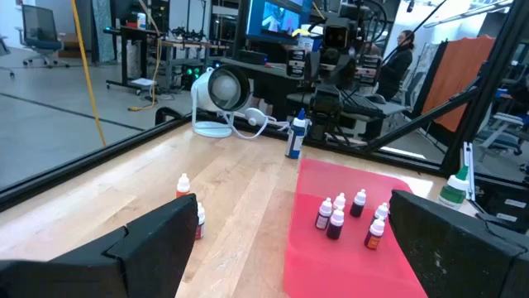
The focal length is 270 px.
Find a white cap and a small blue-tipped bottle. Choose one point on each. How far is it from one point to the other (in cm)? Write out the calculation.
White cap: pixel (336, 218), depth ≈ 37.3 cm
Small blue-tipped bottle: pixel (296, 132), depth ≈ 60.1 cm
Offset in the image plane ≈ 14.1 cm
Depth offset = 60.1 − 37.3 = 22.8 cm
Total distance = √(offset in the image plane² + depth offset²) = √(14.1² + 22.8²) = 26.8 cm
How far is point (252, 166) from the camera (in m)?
0.548
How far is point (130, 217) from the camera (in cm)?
34.6
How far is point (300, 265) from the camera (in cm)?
26.7
